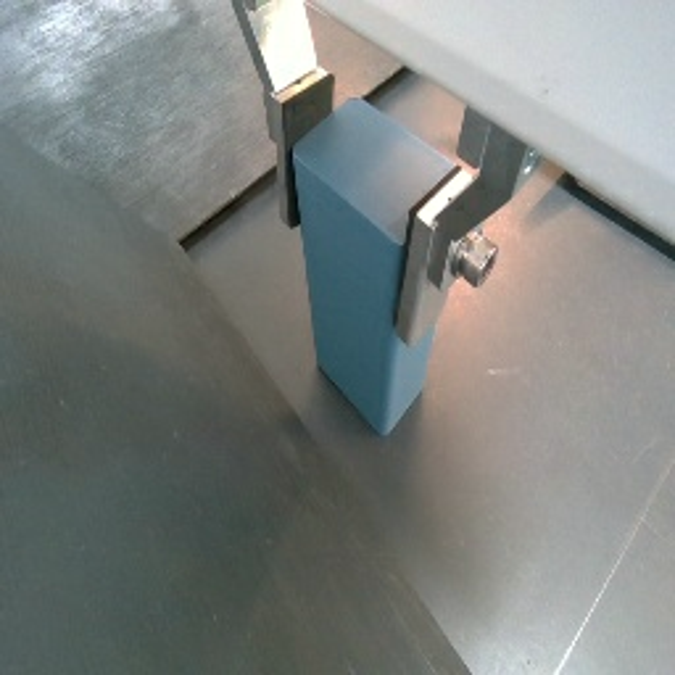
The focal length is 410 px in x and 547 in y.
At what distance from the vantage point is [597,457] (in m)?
0.186

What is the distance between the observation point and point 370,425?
0.203m

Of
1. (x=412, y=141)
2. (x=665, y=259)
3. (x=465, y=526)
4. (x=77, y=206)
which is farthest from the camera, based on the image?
(x=665, y=259)

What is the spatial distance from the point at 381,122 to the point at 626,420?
0.512 feet

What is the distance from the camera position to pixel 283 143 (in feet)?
0.470

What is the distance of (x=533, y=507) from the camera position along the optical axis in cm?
17.9

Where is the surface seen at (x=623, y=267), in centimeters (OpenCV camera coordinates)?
(16.7, -3.1, 23.2)

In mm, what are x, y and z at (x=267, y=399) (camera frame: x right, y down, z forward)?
(-29, 21, 194)

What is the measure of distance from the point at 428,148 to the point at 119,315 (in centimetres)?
13.0

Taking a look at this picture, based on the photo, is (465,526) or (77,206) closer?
(465,526)

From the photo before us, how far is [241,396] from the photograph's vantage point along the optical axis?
181 mm

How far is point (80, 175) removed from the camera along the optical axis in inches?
9.37

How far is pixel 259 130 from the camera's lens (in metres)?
0.278

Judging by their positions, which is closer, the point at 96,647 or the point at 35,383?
the point at 96,647

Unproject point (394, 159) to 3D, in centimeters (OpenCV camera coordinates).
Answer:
(2.2, -4.5, 13.8)

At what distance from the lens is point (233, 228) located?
0.273 m

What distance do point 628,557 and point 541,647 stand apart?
0.048 m

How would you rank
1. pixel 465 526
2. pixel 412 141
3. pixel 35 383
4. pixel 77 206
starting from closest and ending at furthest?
pixel 35 383 → pixel 412 141 → pixel 465 526 → pixel 77 206

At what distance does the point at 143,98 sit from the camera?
9.82 inches

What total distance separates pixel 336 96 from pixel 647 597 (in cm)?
27.8

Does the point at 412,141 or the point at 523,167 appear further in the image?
the point at 412,141

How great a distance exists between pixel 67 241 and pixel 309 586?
0.503 ft

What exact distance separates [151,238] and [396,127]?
0.159m
